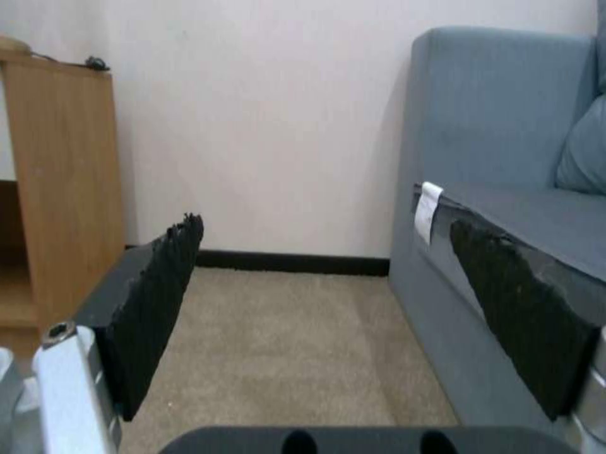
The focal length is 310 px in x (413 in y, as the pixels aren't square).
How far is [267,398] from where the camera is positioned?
0.585 meters

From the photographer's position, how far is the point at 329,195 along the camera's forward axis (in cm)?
99.1

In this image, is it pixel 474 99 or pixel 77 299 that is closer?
pixel 77 299

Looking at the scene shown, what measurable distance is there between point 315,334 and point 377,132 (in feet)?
1.660

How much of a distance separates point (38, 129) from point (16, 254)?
415 millimetres

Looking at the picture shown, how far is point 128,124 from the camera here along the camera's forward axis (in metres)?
0.921

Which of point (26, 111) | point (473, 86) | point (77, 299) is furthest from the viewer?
point (473, 86)

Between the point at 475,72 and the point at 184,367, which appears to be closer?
the point at 184,367

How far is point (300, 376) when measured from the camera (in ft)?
2.106

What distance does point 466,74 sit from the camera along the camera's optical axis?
2.573ft

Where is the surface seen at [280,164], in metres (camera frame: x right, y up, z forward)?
(-0.074, 0.146, 0.965)

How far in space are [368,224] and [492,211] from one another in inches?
20.55

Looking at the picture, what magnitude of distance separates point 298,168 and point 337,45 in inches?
11.57

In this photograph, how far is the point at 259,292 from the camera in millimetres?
909

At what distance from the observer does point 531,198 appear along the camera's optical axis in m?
0.635

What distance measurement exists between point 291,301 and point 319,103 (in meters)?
0.451

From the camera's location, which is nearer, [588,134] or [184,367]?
[184,367]

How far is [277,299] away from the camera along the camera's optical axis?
883 mm

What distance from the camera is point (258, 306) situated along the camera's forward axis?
845mm

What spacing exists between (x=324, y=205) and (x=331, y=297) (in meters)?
0.227

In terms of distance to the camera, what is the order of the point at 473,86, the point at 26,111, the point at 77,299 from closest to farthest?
the point at 26,111, the point at 77,299, the point at 473,86

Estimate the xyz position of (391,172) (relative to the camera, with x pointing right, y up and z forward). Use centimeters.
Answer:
(27.8, 13.1, 98.4)

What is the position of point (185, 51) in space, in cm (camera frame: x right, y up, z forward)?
(-34.6, 38.4, 89.2)
